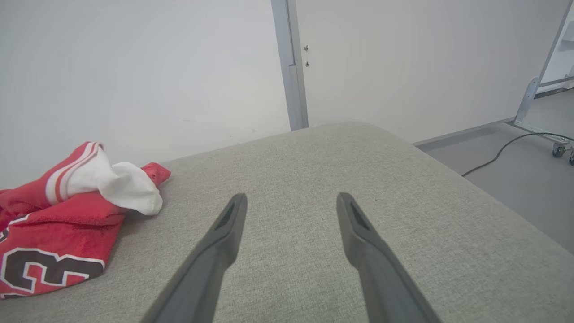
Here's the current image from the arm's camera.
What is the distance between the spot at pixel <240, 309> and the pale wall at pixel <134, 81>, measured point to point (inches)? 20.3in.
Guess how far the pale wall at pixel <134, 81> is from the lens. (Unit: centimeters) 47.4cm.
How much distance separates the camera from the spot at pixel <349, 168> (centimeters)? 29.6cm.
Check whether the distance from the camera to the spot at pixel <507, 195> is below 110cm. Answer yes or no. Yes.
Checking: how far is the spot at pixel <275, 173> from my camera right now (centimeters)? 30.6cm.
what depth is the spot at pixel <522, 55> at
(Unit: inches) 30.3in.
